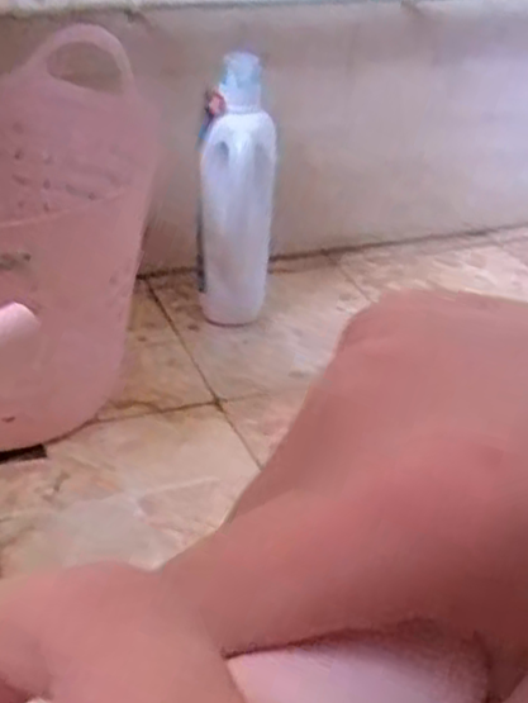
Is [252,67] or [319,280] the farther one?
[319,280]

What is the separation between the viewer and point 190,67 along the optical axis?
1213 millimetres

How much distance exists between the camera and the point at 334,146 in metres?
1.374

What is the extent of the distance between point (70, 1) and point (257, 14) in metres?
0.246

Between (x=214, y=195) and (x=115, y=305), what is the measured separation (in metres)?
0.214

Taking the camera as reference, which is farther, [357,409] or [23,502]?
[23,502]

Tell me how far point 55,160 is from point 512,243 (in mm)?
766

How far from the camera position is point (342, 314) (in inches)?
52.46

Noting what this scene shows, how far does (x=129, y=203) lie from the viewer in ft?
3.437

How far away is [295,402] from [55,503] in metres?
0.340

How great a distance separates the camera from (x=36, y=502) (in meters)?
0.920

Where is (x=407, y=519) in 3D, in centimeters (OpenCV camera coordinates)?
(1.9, 2.3, 12.4)

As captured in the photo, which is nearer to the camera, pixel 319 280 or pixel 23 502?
pixel 23 502

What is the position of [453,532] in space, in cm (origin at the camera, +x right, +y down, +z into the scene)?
(2.6, 2.5, 12.4)

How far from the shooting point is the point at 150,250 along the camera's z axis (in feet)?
4.193

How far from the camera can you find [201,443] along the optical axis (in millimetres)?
1056

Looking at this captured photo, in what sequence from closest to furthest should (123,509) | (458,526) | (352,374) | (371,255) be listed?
(458,526), (352,374), (123,509), (371,255)

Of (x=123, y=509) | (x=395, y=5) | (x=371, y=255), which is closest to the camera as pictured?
(x=123, y=509)

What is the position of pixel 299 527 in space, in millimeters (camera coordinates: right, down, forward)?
(5, 25, 129)

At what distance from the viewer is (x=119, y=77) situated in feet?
3.529

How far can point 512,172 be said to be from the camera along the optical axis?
4.988 ft

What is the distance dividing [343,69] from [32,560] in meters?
0.815

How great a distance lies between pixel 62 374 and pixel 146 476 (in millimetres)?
161
